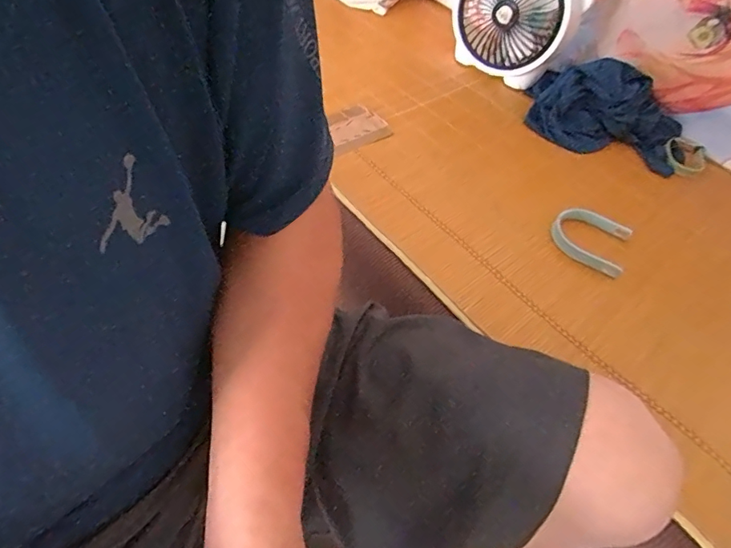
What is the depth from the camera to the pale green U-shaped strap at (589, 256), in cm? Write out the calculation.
Opposite edges: (550, 236), (622, 270)
Real size across the line of sight ~ 11.0 cm
Size in pixels = sqrt((622 - 550)**2 + (270 - 236)**2) = 80 px
Focal length ~ 470 px
Distance = focal length * real size / size in pixels = 470 * 11.0 / 80 = 64.6 cm
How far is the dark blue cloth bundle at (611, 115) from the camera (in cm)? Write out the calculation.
Opposite edges: (526, 91), (681, 133)
Real size across the line of sight ~ 28.7 cm
Size in pixels = sqrt((681 - 526)**2 + (133 - 91)**2) = 161 px
Distance = focal length * real size / size in pixels = 470 * 28.7 / 161 = 83.8 cm
